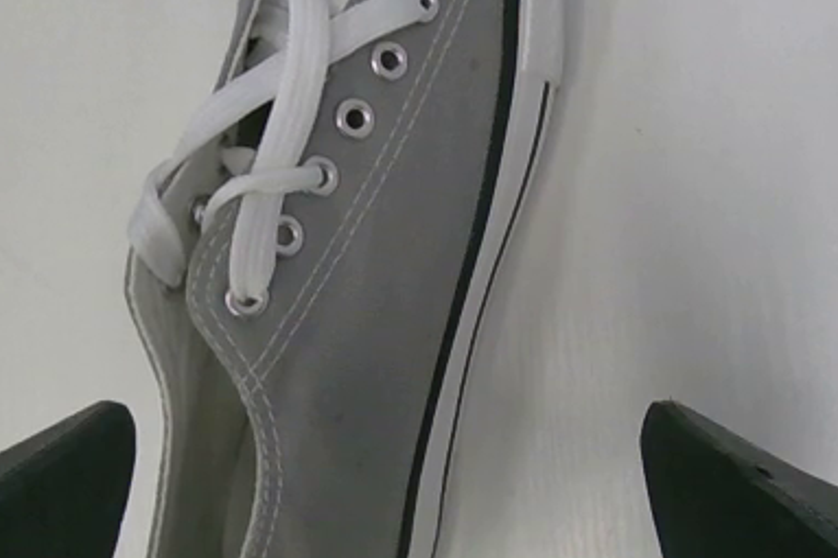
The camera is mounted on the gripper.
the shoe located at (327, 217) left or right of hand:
left
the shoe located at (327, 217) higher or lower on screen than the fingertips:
higher
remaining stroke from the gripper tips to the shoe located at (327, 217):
5.9 cm
